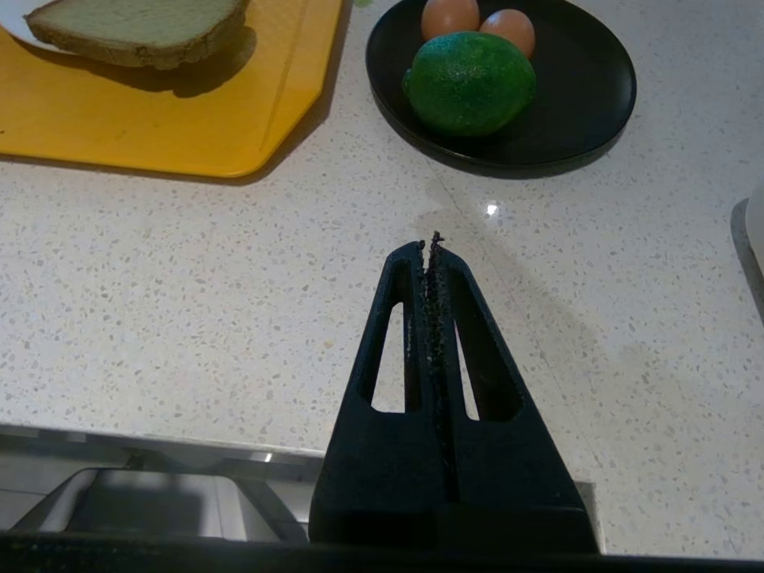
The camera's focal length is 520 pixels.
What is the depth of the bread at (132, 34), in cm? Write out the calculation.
Real size ≈ 14.5 cm
Endpoints: (33, 34), (236, 34)
Apparent size = 236 − 33 = 203 px
Distance from the camera = focal length × real size / apparent size = 520 × 14.5 / 203 = 37.1 cm
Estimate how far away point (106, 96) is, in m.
0.374
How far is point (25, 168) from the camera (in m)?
0.344
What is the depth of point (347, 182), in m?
0.349
